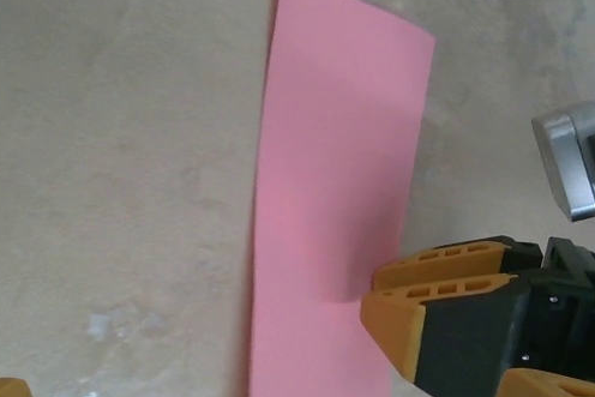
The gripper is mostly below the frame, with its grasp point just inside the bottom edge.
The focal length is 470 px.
Question: Which direction along the image's vertical axis must the gripper shift to point at the pink paper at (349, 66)?
Answer: up

Question: Estimate how far the pink paper sits to the left or right of the gripper tips. (in centimetres) Just the number. Count left as positive.
Answer: -4.3

Question: In the direction the gripper is pointing, how far off is the pink paper in centimetres? Just the number.
Answer: 16.2

